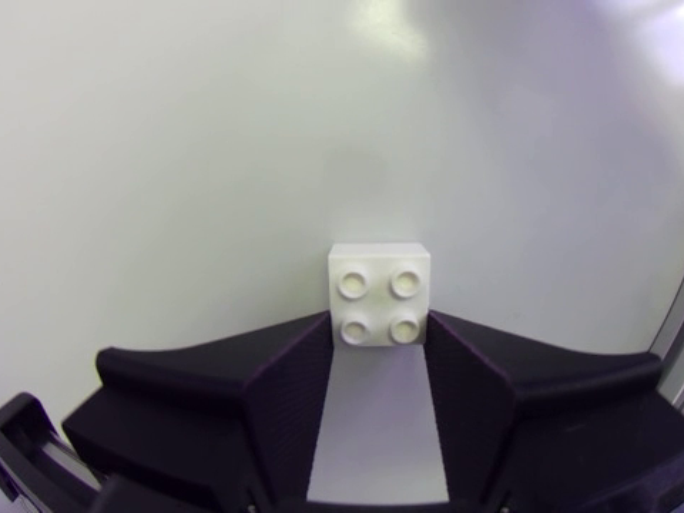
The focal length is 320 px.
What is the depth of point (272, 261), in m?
0.116
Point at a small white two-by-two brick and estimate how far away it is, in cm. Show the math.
Position in the image: (378, 271)
Opposite edges: (329, 294), (428, 294)
Apparent span = 428 - 329 = 99 px
Real span ≈ 3.2 cm
Depth = focal length × real span / apparent span = 320 × 3.2 / 99 = 10.3 cm
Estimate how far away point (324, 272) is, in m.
0.118
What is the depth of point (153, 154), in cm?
10.7
